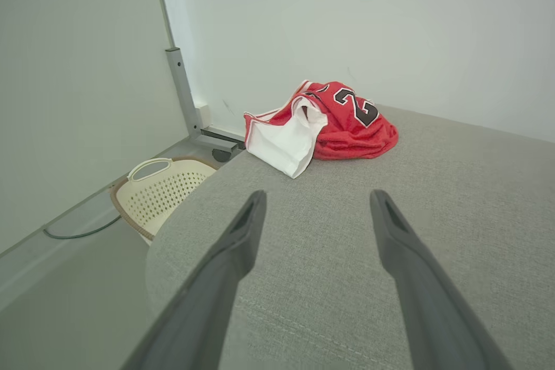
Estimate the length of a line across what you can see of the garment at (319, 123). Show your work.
Actual size: about 21.3 cm
Opposite edges: (245, 143), (376, 109)
Size in pixels = sqrt((376 - 245)^2 + (143 - 109)^2) = 135 px
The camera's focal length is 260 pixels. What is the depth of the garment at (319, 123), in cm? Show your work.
Depth = focal length * actual size / size in pixels = 260 * 21.3 / 135 = 41.0 cm
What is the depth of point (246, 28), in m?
0.76
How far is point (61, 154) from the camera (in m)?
0.63
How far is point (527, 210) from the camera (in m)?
0.29
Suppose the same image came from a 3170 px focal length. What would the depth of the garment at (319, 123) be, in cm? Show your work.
Depth = focal length * actual size / size in pixels = 3170 * 21.3 / 135 = 500.2 cm
